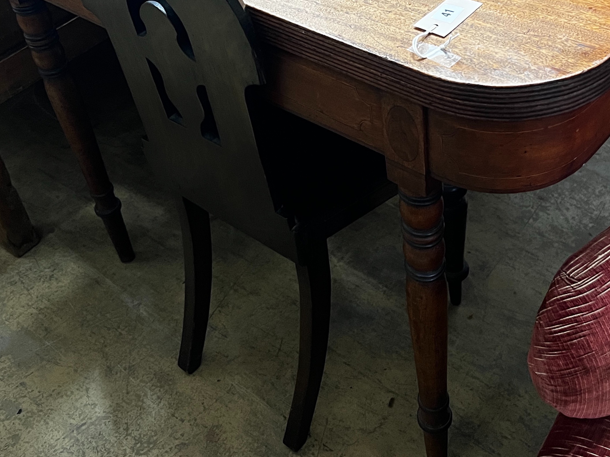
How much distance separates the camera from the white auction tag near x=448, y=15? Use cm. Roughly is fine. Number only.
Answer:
152
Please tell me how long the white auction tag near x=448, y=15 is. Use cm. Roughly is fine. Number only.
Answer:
8
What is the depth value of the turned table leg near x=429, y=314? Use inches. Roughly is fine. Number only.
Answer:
68
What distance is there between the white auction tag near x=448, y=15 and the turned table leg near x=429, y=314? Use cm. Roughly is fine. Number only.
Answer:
45
